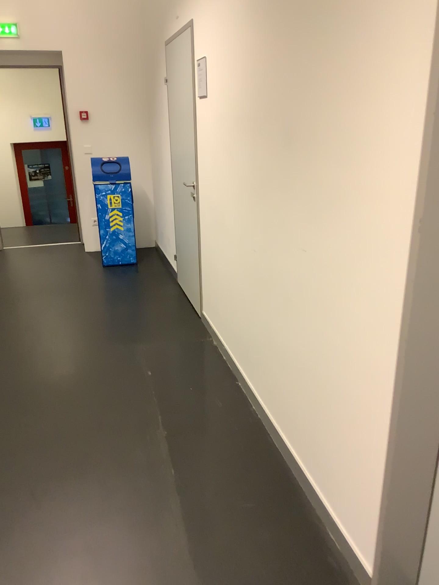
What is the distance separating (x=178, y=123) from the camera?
374cm

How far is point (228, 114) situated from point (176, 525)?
75.7 inches

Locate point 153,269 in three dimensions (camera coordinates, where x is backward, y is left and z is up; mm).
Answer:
(-4902, 662, 166)

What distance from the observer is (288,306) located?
200 cm

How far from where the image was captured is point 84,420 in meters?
2.48

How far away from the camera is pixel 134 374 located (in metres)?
2.92

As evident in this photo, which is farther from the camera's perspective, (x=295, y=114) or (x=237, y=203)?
(x=237, y=203)

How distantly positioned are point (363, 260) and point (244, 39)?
51.7 inches

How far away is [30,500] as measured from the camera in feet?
6.43

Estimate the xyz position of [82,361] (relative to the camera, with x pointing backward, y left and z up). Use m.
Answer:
(-3.09, 0.87, -0.48)

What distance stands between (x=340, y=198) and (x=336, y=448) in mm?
863

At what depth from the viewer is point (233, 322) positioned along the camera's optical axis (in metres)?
2.83

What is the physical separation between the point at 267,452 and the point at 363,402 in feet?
2.88

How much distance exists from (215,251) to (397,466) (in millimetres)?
1908

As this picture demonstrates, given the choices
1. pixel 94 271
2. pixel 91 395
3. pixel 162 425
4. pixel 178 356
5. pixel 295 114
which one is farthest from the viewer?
pixel 94 271

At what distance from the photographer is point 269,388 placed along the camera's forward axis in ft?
7.65

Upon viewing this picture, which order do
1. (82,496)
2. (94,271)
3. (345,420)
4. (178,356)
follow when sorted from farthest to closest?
1. (94,271)
2. (178,356)
3. (82,496)
4. (345,420)

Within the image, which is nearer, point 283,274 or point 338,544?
point 338,544

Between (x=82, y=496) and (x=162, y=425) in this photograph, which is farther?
(x=162, y=425)

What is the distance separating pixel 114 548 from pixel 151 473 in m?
0.40

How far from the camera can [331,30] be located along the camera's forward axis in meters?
1.42

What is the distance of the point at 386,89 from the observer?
120 centimetres

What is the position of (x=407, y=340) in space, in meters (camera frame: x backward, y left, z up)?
(-1.23, -0.48, -0.14)
